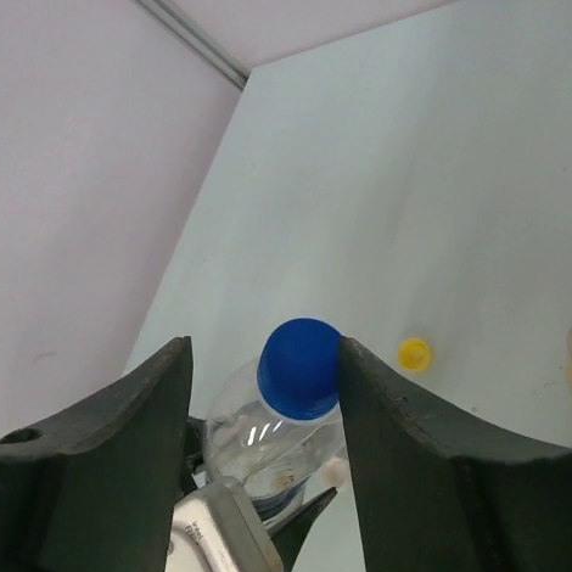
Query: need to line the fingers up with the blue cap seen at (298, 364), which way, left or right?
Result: Should be right.
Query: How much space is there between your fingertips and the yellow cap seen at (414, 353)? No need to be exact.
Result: The fingertips are 0.31 metres from the yellow cap seen at (414, 353).
